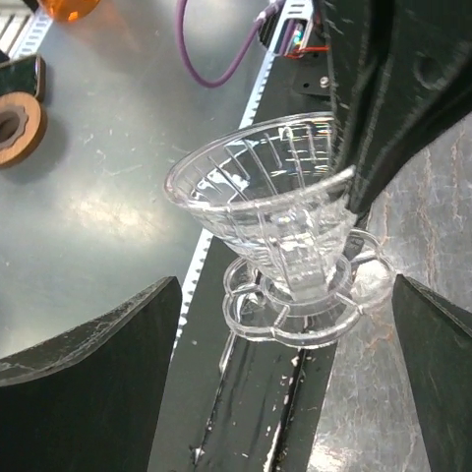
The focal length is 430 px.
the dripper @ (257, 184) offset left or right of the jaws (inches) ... left by 0.6
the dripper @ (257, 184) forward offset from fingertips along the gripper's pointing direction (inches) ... 3.4
